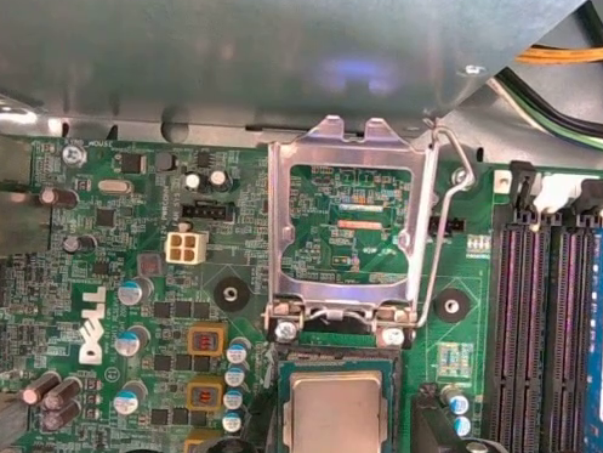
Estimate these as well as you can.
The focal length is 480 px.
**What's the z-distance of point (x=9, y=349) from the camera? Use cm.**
16.6 centimeters

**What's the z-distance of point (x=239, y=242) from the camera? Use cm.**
16.4 centimeters

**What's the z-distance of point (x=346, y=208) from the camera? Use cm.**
16.3 centimeters

